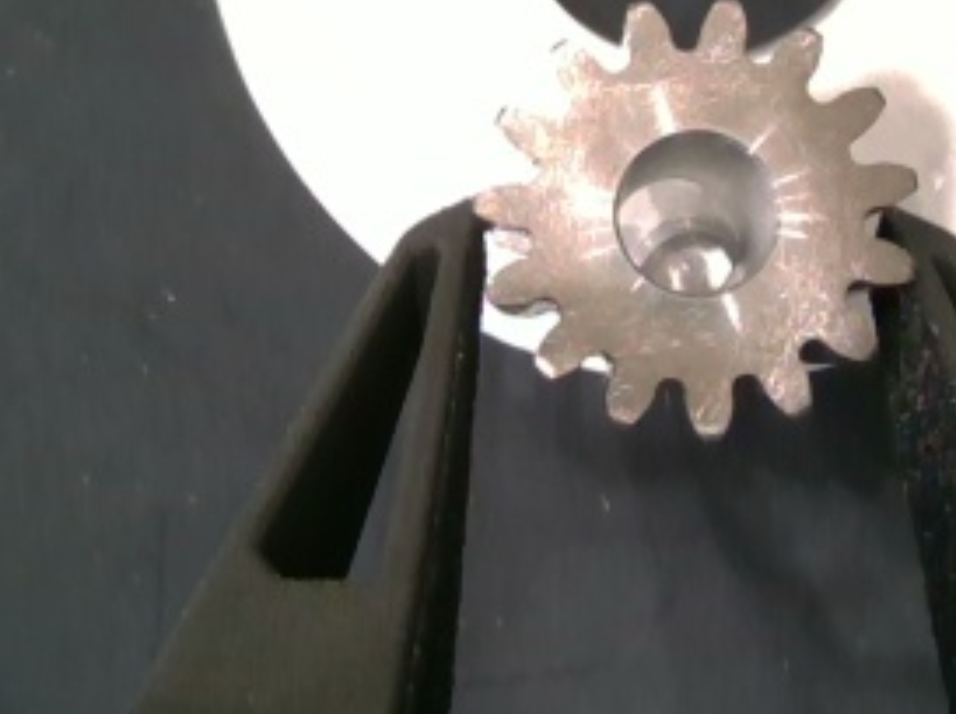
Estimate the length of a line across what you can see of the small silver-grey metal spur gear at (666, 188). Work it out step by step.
Real size ~ 3.6 cm
Edge pixels: (569, 97), (844, 356)
Size in the image = sqrt((844 - 569)**2 + (356 - 97)**2) = 378 px
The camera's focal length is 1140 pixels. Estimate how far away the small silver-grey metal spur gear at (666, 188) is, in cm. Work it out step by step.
Depth = focal length * real size / size in the image = 1140 * 3.6 / 378 = 10.9 cm
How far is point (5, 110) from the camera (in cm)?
16.8
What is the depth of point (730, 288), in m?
0.109
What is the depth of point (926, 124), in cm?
15.5
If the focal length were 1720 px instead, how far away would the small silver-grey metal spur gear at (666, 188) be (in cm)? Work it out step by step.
Depth = focal length * real size / size in the image = 1720 * 3.6 / 378 = 16.4 cm
